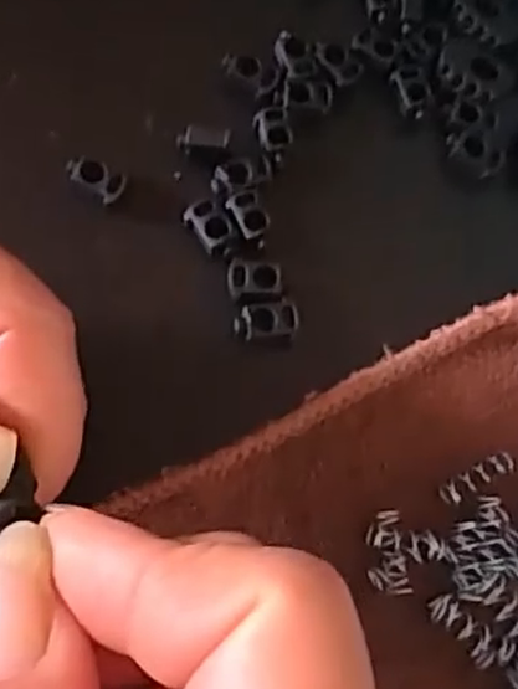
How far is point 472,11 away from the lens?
0.24 meters

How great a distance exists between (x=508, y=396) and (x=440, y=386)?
0.71 inches

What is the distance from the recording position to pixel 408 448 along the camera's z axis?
0.685ft

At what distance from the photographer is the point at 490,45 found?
0.770 feet

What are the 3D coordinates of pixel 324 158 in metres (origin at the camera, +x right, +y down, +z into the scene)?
(0.019, -0.053, 0.241)

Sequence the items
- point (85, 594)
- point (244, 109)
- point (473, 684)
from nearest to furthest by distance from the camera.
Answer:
point (85, 594), point (473, 684), point (244, 109)

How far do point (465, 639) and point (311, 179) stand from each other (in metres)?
0.13

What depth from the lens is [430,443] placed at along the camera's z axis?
0.690 ft

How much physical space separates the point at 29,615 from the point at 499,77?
186mm

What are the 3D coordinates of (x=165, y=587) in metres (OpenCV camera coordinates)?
(-0.012, 0.032, 0.114)

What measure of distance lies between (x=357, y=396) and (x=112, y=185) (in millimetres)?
80

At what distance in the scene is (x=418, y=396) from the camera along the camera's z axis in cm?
21.2

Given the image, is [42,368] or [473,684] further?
[473,684]

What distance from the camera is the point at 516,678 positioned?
19.3 cm

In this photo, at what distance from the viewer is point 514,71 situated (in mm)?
235

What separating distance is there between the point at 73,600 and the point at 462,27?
18.9 centimetres

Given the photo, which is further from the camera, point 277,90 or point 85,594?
point 277,90

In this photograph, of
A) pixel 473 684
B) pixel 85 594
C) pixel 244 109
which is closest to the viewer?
pixel 85 594

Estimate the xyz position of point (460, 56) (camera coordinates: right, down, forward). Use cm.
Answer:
(5.6, -8.0, 23.4)

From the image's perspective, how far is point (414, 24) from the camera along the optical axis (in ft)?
0.77

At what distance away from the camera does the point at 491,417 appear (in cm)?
21.5

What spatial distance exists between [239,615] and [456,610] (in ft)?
0.34
